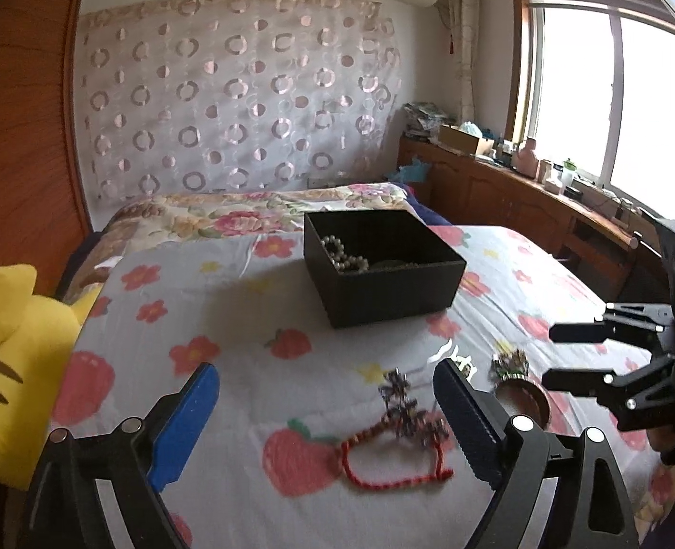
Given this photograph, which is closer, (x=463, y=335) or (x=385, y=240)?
(x=463, y=335)

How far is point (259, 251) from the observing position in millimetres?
348

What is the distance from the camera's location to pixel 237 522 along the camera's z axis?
109 mm

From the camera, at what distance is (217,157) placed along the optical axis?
5.751 feet

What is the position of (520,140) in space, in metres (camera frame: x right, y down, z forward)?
(1.292, -0.953, 1.610)

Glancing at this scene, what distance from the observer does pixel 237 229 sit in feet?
3.278

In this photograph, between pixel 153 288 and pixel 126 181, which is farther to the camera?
pixel 126 181

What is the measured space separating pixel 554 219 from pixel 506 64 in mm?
1256

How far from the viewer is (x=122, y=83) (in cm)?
118.5

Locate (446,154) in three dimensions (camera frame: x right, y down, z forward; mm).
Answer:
(729, -801, 1741)

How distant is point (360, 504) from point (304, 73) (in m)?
2.136

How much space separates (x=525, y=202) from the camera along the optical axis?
126.7cm

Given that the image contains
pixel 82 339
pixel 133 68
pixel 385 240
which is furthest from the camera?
pixel 133 68

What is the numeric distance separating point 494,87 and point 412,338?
2.230 m

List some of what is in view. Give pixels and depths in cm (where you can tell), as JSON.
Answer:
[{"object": "black open box", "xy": [384, 270], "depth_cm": 22.6}, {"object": "yellow plush toy", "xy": [19, 370]}, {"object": "pearl string", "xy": [343, 256]}, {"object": "wooden wardrobe", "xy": [4, 151]}, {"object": "flowered bed sheet", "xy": [233, 341], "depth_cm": 22.5}]

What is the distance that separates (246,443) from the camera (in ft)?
0.504

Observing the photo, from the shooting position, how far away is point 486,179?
1476mm

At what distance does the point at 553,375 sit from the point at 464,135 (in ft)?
6.091
